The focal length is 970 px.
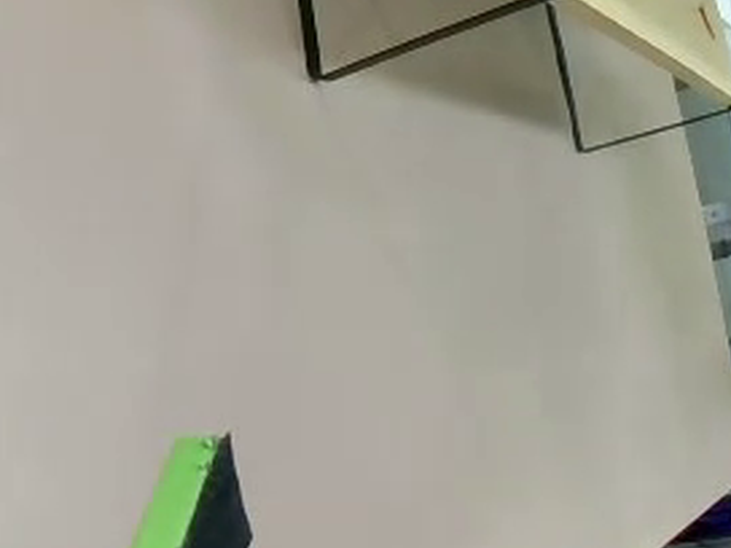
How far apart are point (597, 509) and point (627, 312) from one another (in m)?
0.21

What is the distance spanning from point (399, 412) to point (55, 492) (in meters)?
0.25

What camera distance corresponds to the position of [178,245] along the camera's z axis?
449 millimetres

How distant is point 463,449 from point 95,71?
1.101ft

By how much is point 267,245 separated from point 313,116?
0.307 feet

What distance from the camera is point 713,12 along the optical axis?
77.4 cm

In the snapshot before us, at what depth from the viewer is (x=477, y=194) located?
0.70 meters

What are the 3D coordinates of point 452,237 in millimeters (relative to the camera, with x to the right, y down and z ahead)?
(59, -24, 657)

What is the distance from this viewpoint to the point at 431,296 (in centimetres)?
62.1

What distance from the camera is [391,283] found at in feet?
1.92

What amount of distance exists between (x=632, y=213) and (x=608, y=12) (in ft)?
1.54

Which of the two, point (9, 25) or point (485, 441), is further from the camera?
point (485, 441)

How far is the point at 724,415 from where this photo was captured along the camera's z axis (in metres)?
1.10

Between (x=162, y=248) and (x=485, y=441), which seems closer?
(x=162, y=248)

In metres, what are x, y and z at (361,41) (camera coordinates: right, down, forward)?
(-0.004, -0.148, 0.612)

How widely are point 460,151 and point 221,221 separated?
10.40 inches

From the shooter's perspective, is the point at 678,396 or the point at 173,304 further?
the point at 678,396

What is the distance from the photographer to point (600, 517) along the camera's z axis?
0.77m

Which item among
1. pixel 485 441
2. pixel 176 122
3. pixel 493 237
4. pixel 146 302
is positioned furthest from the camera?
pixel 493 237

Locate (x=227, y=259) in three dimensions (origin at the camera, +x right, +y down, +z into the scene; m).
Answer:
(-0.068, -0.007, 0.475)

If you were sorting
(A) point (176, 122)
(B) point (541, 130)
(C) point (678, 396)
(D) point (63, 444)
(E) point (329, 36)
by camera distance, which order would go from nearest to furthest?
(D) point (63, 444)
(A) point (176, 122)
(E) point (329, 36)
(B) point (541, 130)
(C) point (678, 396)

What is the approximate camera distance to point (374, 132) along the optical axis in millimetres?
602

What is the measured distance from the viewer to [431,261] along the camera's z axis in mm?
629
